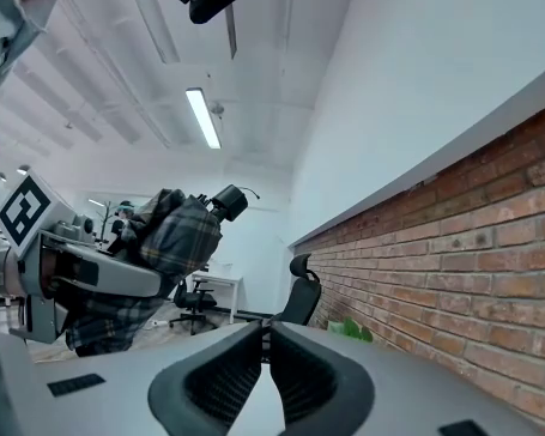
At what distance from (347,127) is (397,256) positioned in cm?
87.1

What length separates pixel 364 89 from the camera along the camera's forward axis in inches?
33.96

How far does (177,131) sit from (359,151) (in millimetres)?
3963

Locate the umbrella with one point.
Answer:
(149, 254)

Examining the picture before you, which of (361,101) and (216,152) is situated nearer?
(361,101)

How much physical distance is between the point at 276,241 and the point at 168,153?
3.474 metres

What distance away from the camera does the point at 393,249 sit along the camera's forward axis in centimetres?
73.7

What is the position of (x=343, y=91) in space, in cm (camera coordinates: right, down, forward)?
(54.9, -97.9, 121.3)

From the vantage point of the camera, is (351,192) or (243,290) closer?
(351,192)

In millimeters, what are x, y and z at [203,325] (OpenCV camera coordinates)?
(-1176, 1821, 2646)

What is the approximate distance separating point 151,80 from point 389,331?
3.914 metres

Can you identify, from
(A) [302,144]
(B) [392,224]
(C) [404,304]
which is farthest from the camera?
(A) [302,144]

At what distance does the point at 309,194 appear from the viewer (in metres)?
2.125

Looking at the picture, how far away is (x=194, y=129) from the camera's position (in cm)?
344.7

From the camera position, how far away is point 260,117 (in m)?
2.794

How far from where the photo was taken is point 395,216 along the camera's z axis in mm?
756

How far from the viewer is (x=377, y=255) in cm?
85.1

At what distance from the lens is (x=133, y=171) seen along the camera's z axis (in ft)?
13.036
